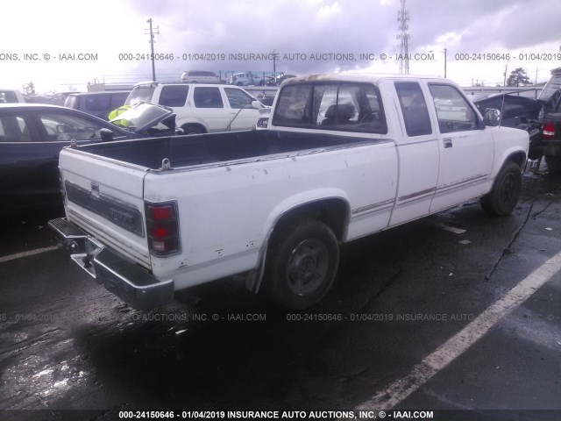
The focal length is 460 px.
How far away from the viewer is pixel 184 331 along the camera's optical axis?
357cm

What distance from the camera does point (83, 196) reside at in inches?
145

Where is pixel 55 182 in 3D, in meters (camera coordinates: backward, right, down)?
(-5.79, -2.83, -0.35)

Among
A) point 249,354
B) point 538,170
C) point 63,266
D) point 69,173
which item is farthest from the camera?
point 538,170

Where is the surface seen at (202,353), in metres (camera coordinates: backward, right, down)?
(-3.28, -0.55, 1.02)

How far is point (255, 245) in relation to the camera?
322 cm

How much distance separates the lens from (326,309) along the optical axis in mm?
3908

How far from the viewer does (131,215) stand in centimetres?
300

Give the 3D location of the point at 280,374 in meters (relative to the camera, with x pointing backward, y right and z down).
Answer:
(-3.02, 0.00, 1.08)

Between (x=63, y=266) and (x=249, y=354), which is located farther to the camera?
(x=63, y=266)

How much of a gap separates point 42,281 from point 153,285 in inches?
90.0

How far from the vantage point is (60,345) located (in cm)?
340

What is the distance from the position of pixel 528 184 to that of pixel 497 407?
6923 millimetres

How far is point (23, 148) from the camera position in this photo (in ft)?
18.5

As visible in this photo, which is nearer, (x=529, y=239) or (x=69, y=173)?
(x=69, y=173)

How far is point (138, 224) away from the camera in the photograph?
2943 mm

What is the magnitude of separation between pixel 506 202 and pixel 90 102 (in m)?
12.3

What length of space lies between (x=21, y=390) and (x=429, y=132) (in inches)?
158

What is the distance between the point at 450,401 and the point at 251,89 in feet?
97.8

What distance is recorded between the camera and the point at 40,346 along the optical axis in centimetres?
339

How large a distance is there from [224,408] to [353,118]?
3.01 m

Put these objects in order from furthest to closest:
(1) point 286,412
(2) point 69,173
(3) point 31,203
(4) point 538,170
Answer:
(4) point 538,170 > (3) point 31,203 > (2) point 69,173 > (1) point 286,412

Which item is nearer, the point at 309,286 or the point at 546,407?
the point at 546,407
